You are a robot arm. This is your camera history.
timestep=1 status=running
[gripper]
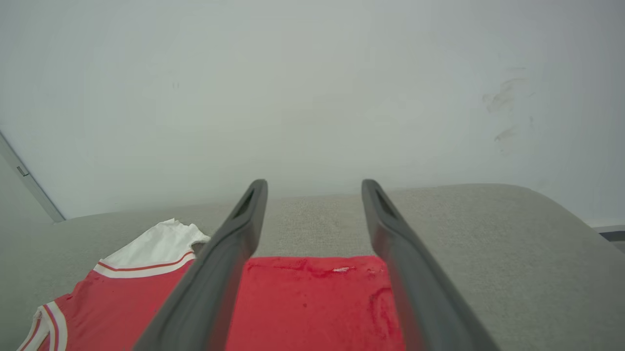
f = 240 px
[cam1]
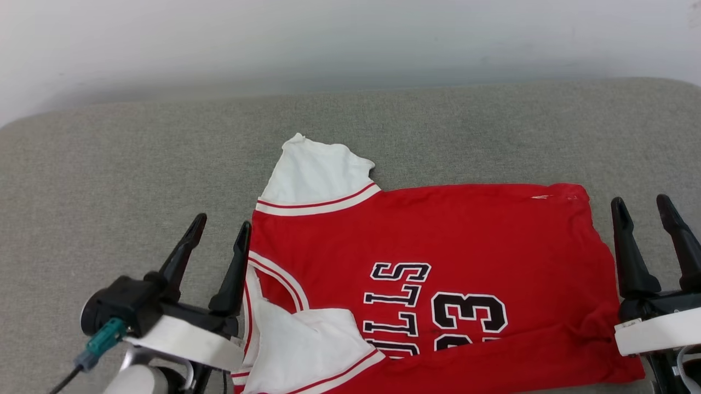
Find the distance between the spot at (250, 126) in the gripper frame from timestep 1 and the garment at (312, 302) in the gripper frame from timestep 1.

About 17.7in

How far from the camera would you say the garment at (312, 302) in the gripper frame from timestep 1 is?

About 9.9in

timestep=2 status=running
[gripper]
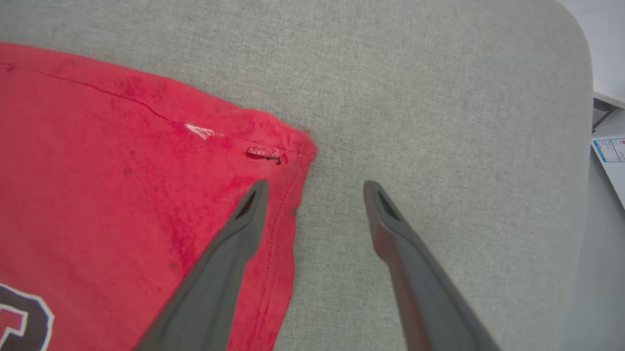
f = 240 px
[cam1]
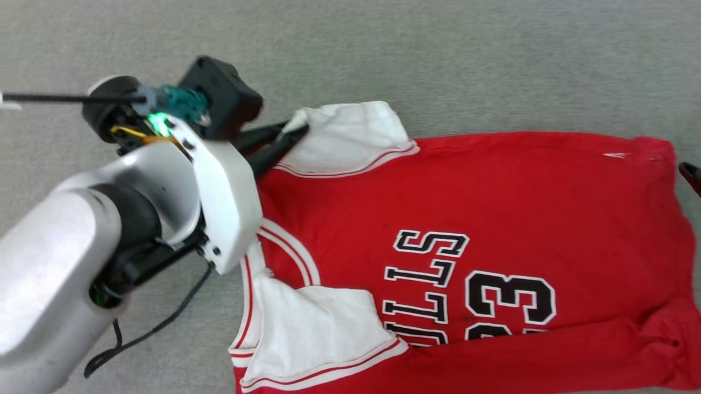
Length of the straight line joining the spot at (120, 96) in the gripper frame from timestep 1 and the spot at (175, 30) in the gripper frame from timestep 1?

About 9.3in

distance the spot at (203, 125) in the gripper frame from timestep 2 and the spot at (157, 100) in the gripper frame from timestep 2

About 1.3in

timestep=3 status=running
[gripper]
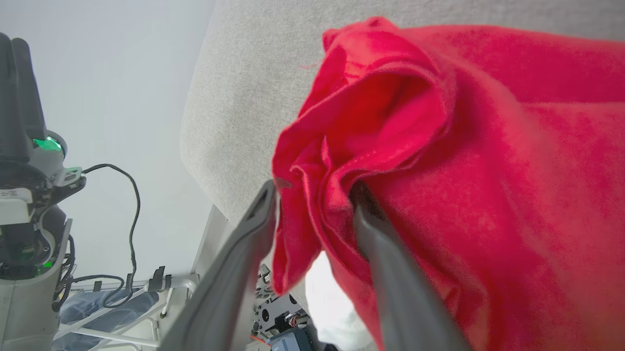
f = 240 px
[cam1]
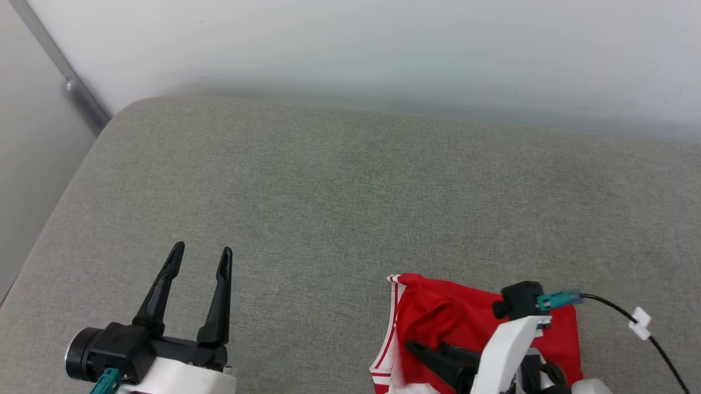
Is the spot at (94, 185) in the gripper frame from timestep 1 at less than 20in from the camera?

Nope

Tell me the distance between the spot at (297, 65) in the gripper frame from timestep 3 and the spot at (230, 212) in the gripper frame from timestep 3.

About 7.1in

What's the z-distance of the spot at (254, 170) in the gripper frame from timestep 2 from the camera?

About 5.7in

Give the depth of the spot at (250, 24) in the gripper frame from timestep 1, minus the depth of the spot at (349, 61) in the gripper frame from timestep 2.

12.7in

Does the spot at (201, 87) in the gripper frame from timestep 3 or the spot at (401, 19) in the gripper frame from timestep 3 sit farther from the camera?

The spot at (201, 87) in the gripper frame from timestep 3

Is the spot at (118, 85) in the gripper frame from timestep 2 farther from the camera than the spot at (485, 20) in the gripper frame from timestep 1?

Nope

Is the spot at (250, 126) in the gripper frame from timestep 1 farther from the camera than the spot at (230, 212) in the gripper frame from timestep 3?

Yep

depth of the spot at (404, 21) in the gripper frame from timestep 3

About 5.7in

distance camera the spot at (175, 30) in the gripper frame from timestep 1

About 20.3in

